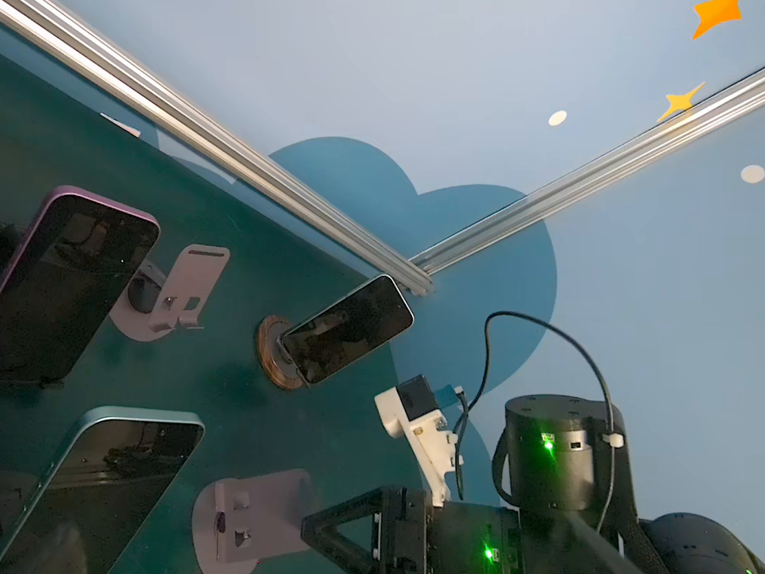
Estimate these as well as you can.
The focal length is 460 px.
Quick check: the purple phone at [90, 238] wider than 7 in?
No
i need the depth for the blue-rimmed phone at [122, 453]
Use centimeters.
The depth is 22 cm.
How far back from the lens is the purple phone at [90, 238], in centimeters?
27 cm, roughly.
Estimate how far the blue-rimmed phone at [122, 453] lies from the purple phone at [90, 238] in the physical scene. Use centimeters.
It comes to 12 cm.
